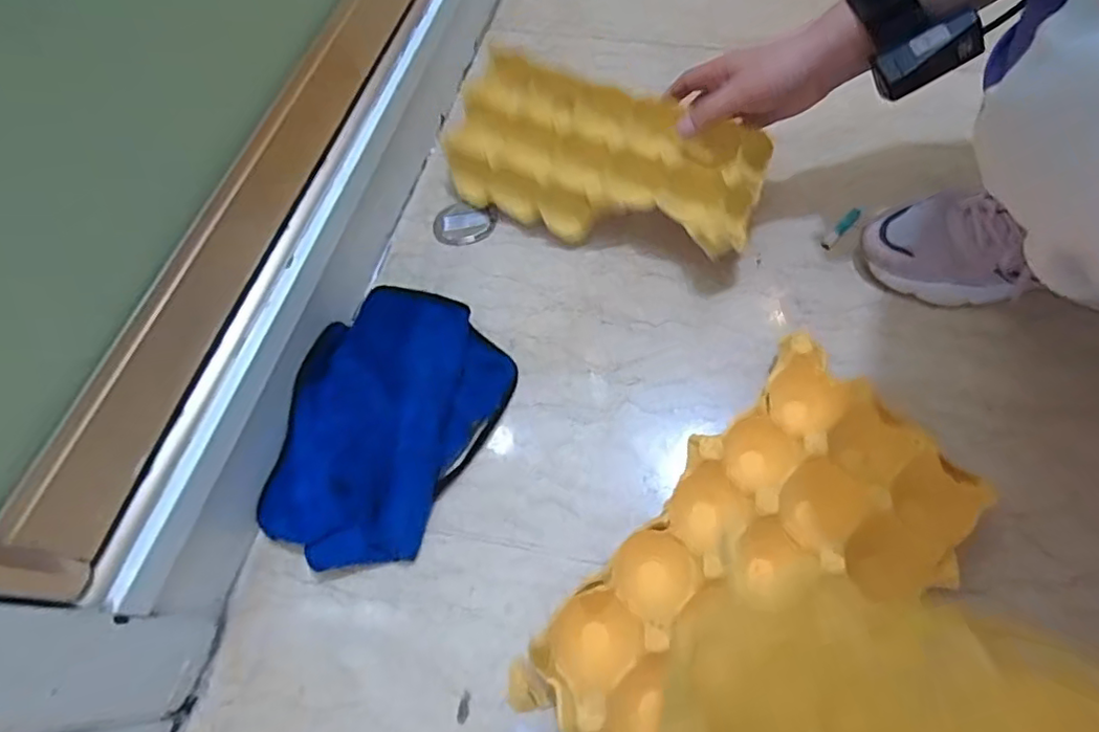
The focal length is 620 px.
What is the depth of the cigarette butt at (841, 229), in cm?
56.5
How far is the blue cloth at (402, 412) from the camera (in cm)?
46.4
